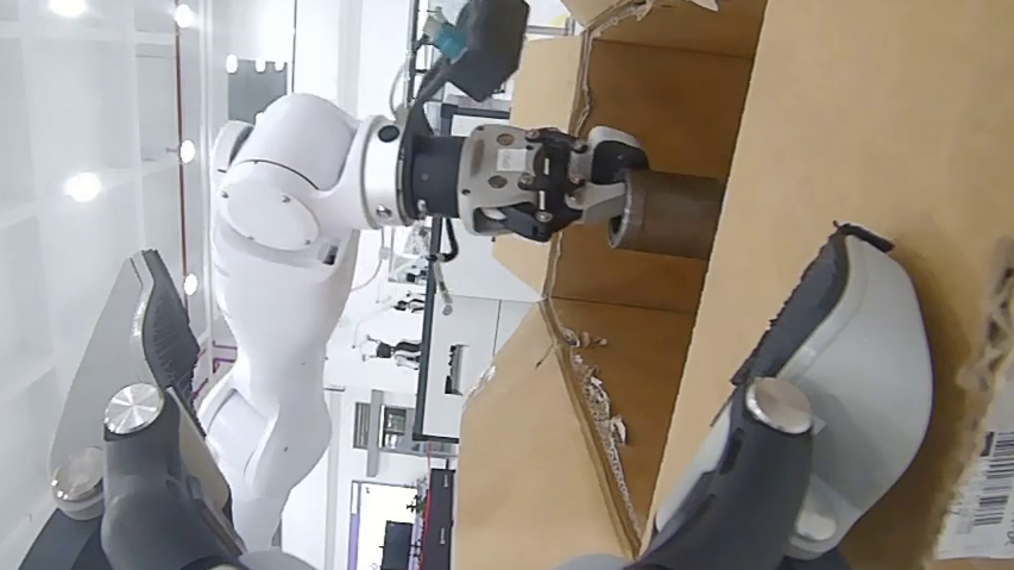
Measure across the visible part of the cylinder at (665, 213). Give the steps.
Real span ≈ 5.0 cm
Opposite edges: (660, 254), (672, 173)
Span in the image = √((672 - 660)² + (254 - 173)²) = 82 px
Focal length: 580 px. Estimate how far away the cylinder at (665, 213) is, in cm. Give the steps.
Distance = focal length × real span / span in the image = 580 × 5.0 / 82 = 35.4 cm
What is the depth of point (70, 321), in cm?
443.7
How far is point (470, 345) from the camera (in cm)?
106.5
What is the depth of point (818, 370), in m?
0.079
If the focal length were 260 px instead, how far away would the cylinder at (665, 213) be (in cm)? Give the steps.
Distance = focal length × real span / span in the image = 260 × 5.0 / 82 = 15.9 cm
